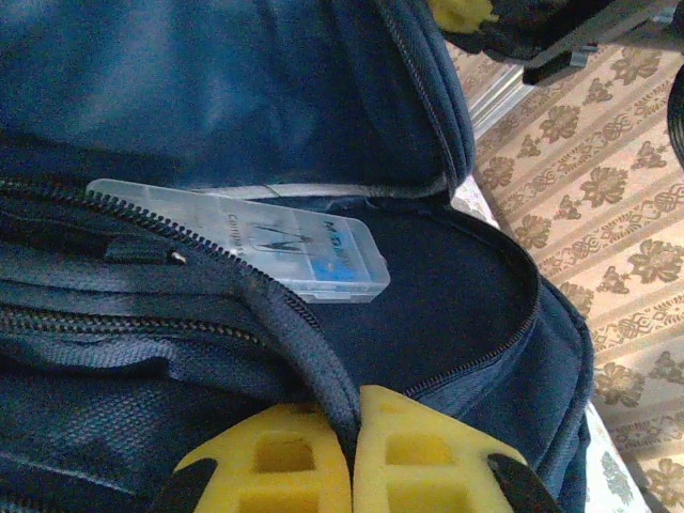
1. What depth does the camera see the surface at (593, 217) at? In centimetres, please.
67.7 centimeters
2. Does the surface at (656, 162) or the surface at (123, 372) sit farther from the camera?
the surface at (656, 162)
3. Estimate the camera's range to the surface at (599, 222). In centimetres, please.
66.9 centimeters
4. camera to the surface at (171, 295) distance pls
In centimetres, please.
8.7 centimeters
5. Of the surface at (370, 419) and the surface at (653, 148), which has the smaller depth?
the surface at (370, 419)
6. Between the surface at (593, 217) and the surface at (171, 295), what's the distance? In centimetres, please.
74.1 centimeters
